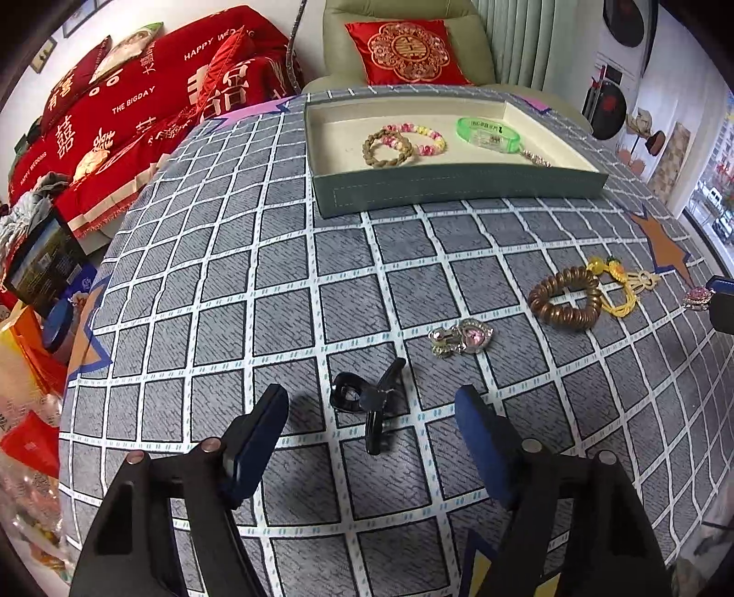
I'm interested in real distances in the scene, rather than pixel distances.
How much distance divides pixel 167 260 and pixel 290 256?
111mm

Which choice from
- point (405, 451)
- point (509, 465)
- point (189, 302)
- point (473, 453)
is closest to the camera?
point (509, 465)

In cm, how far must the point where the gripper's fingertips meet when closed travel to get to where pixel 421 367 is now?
2.6

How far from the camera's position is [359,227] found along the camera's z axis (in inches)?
7.21

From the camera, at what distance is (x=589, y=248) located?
0.171m

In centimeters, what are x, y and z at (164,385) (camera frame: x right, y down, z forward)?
(-11.8, 4.1, 12.7)

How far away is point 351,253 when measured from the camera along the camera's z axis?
6.68 inches

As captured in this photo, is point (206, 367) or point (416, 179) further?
point (416, 179)

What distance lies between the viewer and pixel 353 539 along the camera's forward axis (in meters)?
0.090

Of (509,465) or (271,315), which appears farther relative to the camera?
(271,315)

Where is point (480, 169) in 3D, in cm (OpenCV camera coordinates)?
(7.9, -10.3, 17.3)

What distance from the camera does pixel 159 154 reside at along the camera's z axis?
664mm

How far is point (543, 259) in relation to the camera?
0.165 meters

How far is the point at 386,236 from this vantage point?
0.177 m

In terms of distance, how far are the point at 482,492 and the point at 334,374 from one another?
0.291ft

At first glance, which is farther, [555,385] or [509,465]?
[555,385]

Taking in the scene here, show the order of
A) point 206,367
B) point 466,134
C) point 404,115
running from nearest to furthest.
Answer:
point 206,367 → point 466,134 → point 404,115

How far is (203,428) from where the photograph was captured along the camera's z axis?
11.7 cm

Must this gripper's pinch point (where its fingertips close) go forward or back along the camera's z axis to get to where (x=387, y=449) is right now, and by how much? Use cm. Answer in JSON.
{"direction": "back", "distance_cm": 1.9}

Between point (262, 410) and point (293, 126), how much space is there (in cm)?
35.6

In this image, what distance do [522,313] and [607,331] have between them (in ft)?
0.223

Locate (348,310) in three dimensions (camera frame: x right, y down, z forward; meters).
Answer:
(-0.011, -0.002, 0.150)

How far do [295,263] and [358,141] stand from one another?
0.174 m

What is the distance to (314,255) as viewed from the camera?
0.170 m

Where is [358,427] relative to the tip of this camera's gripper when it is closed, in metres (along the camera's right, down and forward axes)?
(-0.005, 0.015, -0.013)

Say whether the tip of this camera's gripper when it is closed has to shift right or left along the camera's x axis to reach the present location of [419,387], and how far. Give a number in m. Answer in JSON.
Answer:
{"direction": "right", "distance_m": 0.023}
